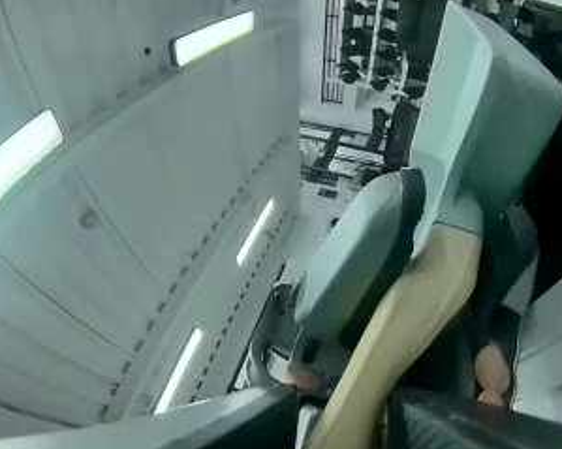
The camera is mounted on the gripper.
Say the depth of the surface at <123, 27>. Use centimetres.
About 173.8 centimetres from the camera.
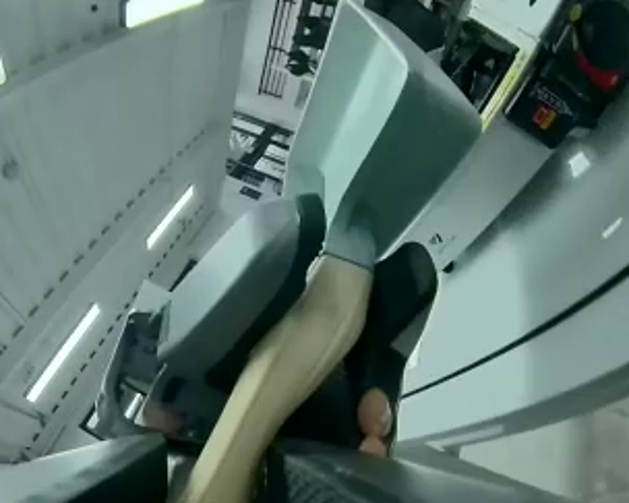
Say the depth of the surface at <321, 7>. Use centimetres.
About 287.2 centimetres from the camera.
